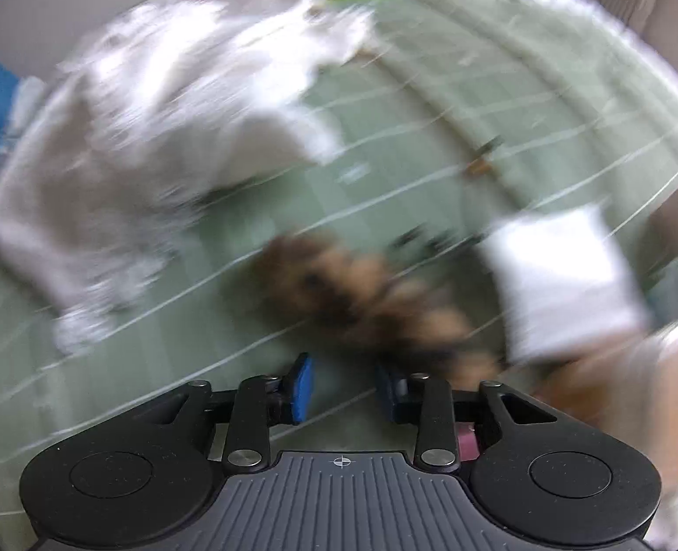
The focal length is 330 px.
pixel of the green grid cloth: column 493, row 104
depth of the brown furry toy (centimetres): 15.6
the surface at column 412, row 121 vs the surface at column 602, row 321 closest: surface at column 602, row 321
